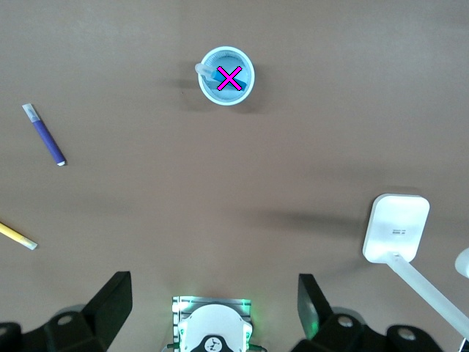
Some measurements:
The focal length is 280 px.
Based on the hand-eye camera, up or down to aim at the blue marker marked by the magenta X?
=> Up
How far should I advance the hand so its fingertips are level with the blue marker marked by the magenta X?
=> 34.0 cm
